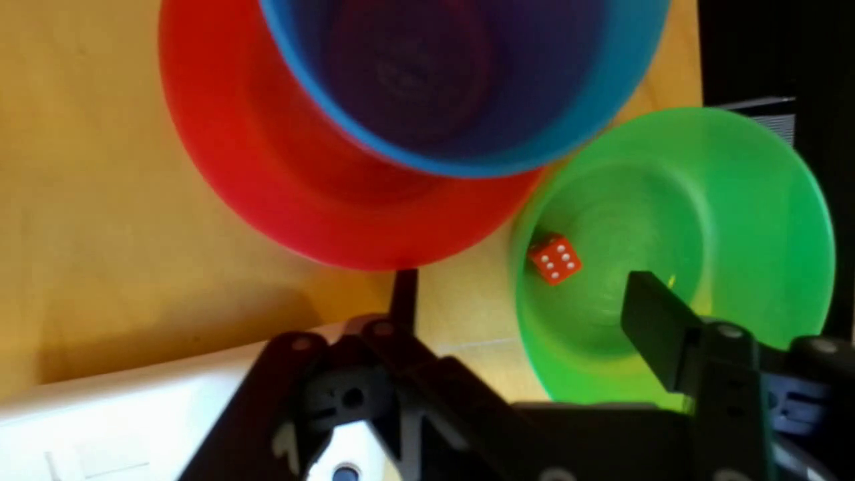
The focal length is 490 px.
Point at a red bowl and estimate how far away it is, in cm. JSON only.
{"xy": [320, 221], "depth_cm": 17.1}
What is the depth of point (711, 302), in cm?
22.0
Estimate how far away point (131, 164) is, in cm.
17.7
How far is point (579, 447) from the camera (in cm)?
8.4
